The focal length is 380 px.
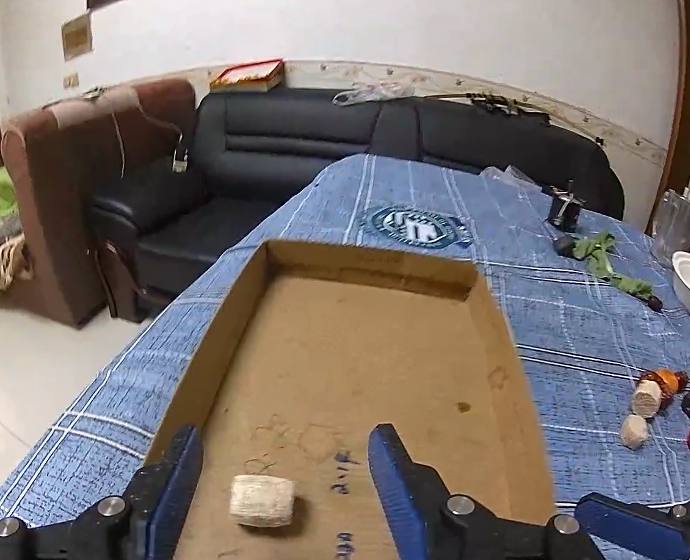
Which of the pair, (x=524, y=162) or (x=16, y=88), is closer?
(x=524, y=162)

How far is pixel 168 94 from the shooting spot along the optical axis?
1.46 meters

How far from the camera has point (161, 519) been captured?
0.207 ft

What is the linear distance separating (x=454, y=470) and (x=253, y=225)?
1198mm

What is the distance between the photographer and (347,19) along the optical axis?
1.36 meters

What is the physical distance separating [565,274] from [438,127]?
3.427ft

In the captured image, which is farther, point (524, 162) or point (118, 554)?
point (524, 162)

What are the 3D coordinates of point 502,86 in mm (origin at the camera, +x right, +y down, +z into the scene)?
(691, -837, 1352)

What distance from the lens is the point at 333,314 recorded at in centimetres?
31.0

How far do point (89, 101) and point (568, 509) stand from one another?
1.63 metres

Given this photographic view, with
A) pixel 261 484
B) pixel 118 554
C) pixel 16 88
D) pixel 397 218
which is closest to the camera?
pixel 118 554

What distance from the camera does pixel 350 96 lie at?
4.456ft

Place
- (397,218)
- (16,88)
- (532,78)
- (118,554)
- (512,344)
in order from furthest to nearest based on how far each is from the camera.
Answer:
(16,88), (532,78), (397,218), (512,344), (118,554)

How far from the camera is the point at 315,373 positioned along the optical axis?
0.821 feet

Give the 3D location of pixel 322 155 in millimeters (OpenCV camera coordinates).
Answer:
(-74, -485, 1410)

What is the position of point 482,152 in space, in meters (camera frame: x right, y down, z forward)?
(0.522, -0.485, 1.287)

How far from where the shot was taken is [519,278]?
40.1 cm

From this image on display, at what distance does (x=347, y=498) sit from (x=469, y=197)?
1.854ft

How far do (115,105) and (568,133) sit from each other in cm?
178.3

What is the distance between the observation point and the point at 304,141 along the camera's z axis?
55.63 inches

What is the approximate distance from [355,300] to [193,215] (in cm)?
120.5

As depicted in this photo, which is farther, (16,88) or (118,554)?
(16,88)

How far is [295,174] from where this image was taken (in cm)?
140.1
